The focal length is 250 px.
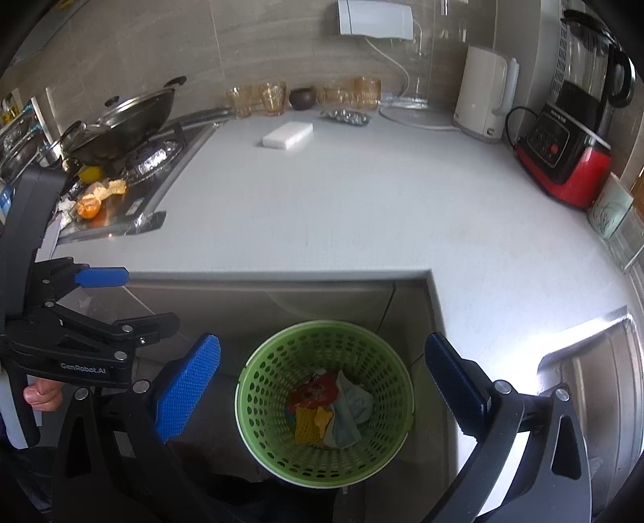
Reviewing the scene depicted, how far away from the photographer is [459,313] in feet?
0.74

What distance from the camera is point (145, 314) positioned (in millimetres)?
427

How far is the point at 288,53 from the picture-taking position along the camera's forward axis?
19.23 inches

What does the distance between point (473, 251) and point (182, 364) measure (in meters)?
0.32

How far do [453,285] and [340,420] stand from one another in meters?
0.39

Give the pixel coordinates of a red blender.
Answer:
[567,157]

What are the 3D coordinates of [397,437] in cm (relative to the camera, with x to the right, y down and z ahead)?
(11.1, 25.1, 28.4)

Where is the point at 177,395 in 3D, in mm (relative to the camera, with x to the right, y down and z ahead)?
(-50, 46, 67)

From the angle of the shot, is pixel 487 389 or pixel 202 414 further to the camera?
pixel 202 414

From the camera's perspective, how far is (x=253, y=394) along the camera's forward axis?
1.201ft

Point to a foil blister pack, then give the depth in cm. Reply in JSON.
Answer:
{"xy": [346, 116], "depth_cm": 51.0}

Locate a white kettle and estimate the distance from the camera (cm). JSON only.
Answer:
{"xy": [485, 98], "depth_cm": 39.5}

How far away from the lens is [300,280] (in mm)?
280

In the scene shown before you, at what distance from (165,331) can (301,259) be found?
0.17 metres

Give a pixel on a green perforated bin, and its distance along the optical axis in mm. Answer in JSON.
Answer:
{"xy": [273, 378], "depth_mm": 439}

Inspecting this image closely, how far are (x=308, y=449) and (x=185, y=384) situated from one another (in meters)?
0.50

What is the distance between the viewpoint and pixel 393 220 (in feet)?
1.01

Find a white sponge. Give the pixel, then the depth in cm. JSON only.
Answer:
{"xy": [287, 134], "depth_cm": 44.0}

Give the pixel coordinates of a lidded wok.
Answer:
(124, 116)

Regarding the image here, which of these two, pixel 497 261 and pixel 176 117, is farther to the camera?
pixel 176 117

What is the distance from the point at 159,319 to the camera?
0.455ft

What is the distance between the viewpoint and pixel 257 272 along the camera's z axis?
0.27 meters

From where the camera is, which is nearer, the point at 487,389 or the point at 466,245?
the point at 487,389
